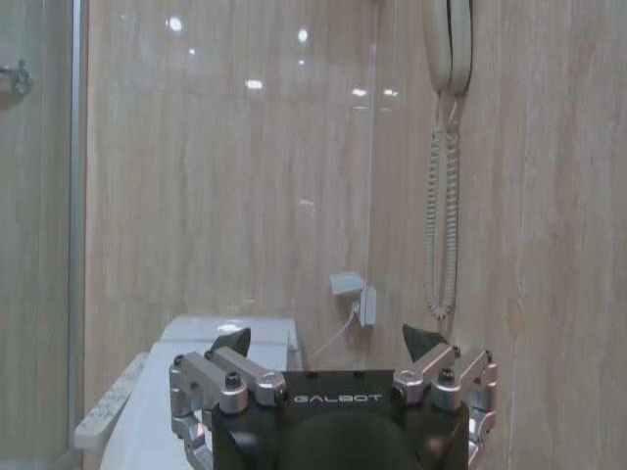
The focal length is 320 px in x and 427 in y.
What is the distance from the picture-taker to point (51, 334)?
40.86 inches

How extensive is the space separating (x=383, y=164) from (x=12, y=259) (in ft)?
3.690

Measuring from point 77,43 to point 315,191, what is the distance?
2.993ft

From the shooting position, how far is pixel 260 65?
3.796ft

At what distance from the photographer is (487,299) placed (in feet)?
1.378

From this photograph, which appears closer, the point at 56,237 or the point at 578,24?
the point at 578,24

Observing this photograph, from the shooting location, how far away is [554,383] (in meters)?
0.304

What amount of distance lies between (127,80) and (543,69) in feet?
4.056

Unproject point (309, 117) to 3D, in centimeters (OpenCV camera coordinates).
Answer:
(-2.5, -33.3, 115.7)

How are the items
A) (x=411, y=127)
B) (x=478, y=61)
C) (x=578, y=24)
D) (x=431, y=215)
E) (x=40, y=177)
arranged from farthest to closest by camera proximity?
(x=40, y=177) > (x=411, y=127) > (x=431, y=215) > (x=478, y=61) > (x=578, y=24)

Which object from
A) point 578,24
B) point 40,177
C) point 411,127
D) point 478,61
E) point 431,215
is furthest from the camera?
point 40,177

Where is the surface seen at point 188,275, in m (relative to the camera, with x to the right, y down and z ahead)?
(-0.441, 0.095, 1.100)

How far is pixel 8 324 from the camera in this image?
92.5cm

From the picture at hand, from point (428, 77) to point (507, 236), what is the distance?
38.3 cm

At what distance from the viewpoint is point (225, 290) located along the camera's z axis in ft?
3.630

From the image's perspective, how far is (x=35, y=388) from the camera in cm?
100.5

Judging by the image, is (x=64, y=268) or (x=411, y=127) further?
(x=64, y=268)

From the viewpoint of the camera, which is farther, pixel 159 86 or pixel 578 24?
pixel 159 86

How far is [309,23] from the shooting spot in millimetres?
1169

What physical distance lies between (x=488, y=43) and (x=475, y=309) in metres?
0.287

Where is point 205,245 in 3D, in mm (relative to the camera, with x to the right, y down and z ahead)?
(-387, 16, 1112)

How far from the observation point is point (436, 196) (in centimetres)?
59.4

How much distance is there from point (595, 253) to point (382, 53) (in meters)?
0.944
